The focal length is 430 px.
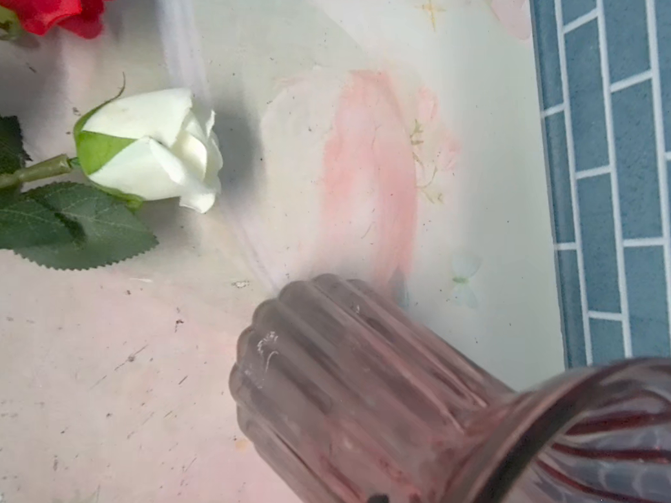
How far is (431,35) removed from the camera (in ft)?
1.084

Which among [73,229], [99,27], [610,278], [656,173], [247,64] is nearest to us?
[73,229]

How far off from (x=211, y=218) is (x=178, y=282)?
37 mm

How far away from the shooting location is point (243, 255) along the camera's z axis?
265mm

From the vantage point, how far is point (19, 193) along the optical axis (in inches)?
8.24

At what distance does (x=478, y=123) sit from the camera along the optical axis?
34.9 cm

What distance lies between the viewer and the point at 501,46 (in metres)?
0.363

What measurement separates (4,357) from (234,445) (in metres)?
0.113

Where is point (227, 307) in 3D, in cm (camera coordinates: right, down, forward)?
(-5.9, 3.0, 26.0)

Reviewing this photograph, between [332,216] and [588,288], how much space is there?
0.266 meters

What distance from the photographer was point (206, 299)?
0.255 meters

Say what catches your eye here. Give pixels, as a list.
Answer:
- smoky pink ribbed glass vase [352, 400]

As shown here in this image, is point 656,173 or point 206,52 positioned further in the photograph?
point 656,173

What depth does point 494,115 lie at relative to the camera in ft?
1.170

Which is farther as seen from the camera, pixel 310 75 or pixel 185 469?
pixel 310 75

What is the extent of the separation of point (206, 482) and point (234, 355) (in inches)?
2.58

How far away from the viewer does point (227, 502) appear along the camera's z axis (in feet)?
0.841

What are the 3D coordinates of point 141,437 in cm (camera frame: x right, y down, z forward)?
(-9.7, 9.0, 24.0)
